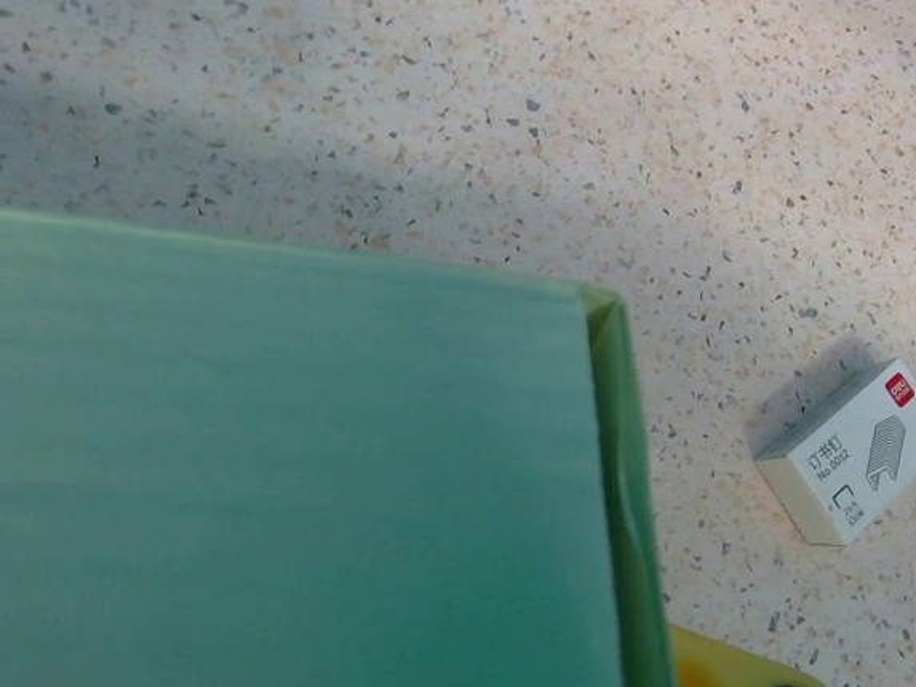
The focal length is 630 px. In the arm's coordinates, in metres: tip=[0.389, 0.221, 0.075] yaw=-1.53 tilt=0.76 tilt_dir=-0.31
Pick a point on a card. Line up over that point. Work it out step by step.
Card: pixel (304, 512)
Where the gripper would land: (442, 595)
Gap right in the image ≈ -0.031 m
Gap up in the image ≈ 0.014 m
Image right, in the arm's axes = (cos(yaw), sin(yaw)) = (cos(-1.53), sin(-1.53)) = (0.041, -0.999)
Image up, in the arm's axes = (-sin(yaw), cos(yaw)) = (0.999, 0.041)
Move = gap right * image right + gap up * image up = -0.031 * (0.041, -0.999) + 0.014 * (0.999, 0.041) = (0.013, 0.032) m
Target = tip + move = (0.389, 0.221) + (0.013, 0.032) = (0.402, 0.253) m
Length of the move = sqrt(0.013^2 + 0.032^2) = 0.035 m
Lined up before moving (within 0.02 m)? 0.035 >= 0.02, so no
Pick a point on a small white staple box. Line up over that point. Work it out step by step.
Small white staple box: pixel (849, 451)
Where the gripper would land: (442, 595)
Gap right in the image ≈ 0.112 m
Gap up in the image ≈ 0.035 m
Image right, in the arm's axes = (cos(yaw), sin(yaw)) = (cos(-1.53), sin(-1.53)) = (0.041, -0.999)
Image up, in the arm's axes = (-sin(yaw), cos(yaw)) = (0.999, 0.041)
Move = gap right * image right + gap up * image up = 0.112 * (0.041, -0.999) + 0.035 * (0.999, 0.041) = (0.040, -0.110) m
Target = tip + move = (0.389, 0.221) + (0.040, -0.110) = (0.429, 0.111) m
Length of the move = sqrt(0.040^2 + (-0.110)^2) = 0.117 m
Lined up before moving (within 0.02 m)? 0.117 >= 0.02, so no
